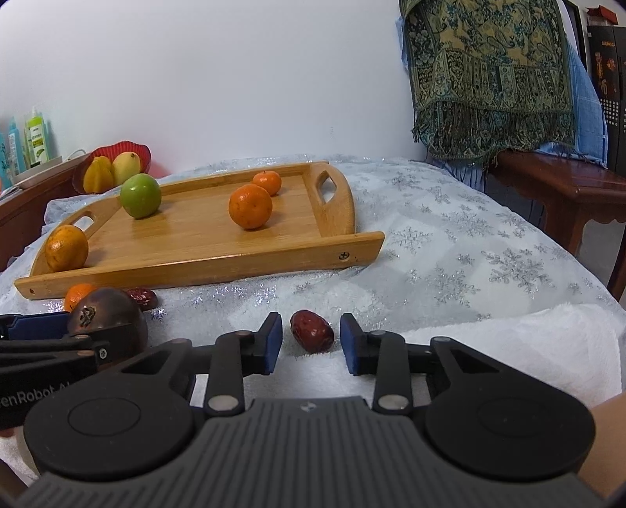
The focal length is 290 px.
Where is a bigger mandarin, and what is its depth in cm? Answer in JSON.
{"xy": [250, 201], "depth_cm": 26.1}
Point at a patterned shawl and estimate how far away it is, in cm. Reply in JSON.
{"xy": [490, 73], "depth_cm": 55.0}
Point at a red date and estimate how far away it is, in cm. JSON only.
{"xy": [313, 334], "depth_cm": 15.7}
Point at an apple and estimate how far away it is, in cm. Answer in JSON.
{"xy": [140, 196], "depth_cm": 32.2}
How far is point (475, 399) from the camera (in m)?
0.052
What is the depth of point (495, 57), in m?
0.529
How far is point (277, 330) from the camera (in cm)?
12.1
